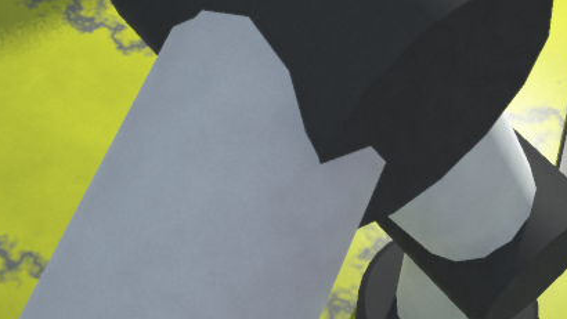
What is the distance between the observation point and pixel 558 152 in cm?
67.8

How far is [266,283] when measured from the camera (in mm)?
218

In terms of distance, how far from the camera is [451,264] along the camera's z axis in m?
0.46

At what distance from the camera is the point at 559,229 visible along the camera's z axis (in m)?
0.44
